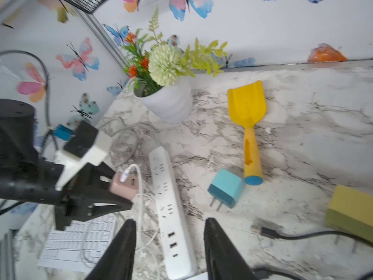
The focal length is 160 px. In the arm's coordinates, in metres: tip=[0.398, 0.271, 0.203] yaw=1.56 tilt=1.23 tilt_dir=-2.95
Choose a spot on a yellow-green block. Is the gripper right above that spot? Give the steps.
Yellow-green block: pixel (359, 213)
Spot straight below the gripper: (237, 263)
Gap right in the image ≈ 0.141 m
Gap up in the image ≈ 0.034 m
Image right, in the arm's axes = (cos(yaw), sin(yaw)) = (cos(1.56), sin(1.56)) = (0.011, 1.000)
Image up, in the arm's axes = (-sin(yaw), cos(yaw)) = (-1.000, 0.011)
Move = gap right × image right + gap up × image up = 0.141 × (0.011, 1.000) + 0.034 × (-1.000, 0.011) = (-0.032, 0.141) m
Goal = tip + move = (0.398, 0.271) + (-0.032, 0.141) = (0.366, 0.412) m
Length of the move = √((-0.032)² + 0.141²) = 0.145 m
Lined up (within 0.02 m)? 0.145 ≥ 0.02, so no
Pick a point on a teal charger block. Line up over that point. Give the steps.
Teal charger block: pixel (225, 188)
Spot straight below the gripper: (237, 263)
Gap right in the image ≈ 0.012 m, after correcting for the viewing angle (in raw pixels, the point is left of the landing spot)
Gap up in the image ≈ 0.088 m
Image right, in the arm's axes = (cos(yaw), sin(yaw)) = (cos(1.56), sin(1.56)) = (0.011, 1.000)
Image up, in the arm's axes = (-sin(yaw), cos(yaw)) = (-1.000, 0.011)
Move = gap right × image right + gap up × image up = 0.012 × (0.011, 1.000) + 0.088 × (-1.000, 0.011) = (-0.088, 0.013) m
Goal = tip + move = (0.398, 0.271) + (-0.088, 0.013) = (0.310, 0.284) m
Length of the move = √((-0.088)² + 0.013²) = 0.089 m
Lined up to begin with (within 0.02 m)? 0.089 ≥ 0.02, so no
